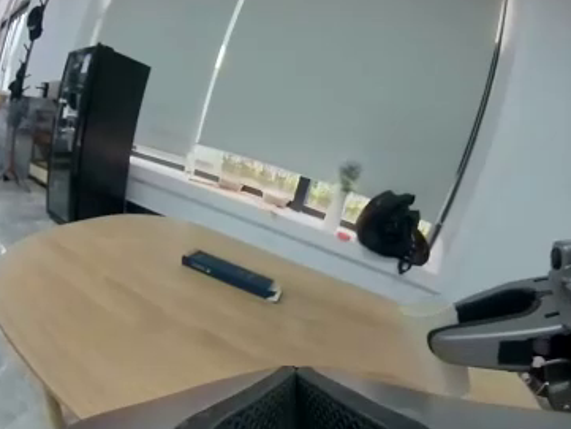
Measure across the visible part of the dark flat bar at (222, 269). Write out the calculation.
True size ~ 18.2 cm
Edges: (185, 254), (280, 294)
Apparent size = sqrt((280 - 185)**2 + (294 - 254)**2) = 103 px
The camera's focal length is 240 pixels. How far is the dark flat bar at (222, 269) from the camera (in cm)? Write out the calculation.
Depth = focal length * true size / apparent size = 240 * 18.2 / 103 = 42.4 cm
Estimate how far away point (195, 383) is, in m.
0.21
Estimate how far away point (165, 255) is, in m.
0.42
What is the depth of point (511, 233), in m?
1.04
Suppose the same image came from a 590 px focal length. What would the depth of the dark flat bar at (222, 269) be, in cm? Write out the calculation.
Depth = focal length * true size / apparent size = 590 * 18.2 / 103 = 104.3 cm
